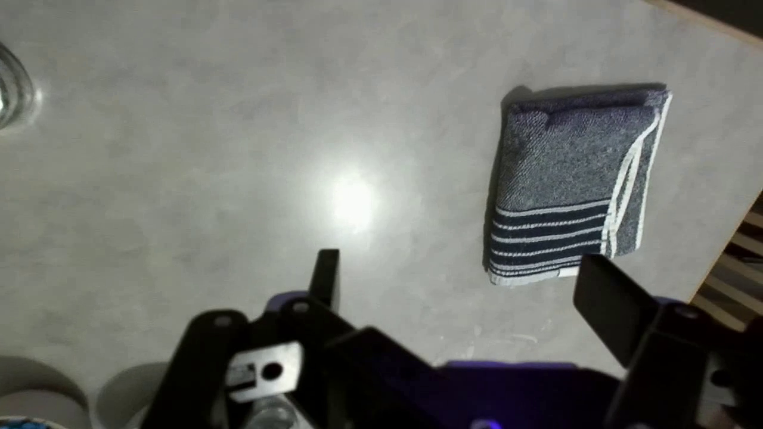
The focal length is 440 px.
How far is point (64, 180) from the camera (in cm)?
46.0
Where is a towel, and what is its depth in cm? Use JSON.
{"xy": [581, 140], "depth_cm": 51.0}
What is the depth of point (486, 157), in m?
0.550
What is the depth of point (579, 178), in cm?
54.9
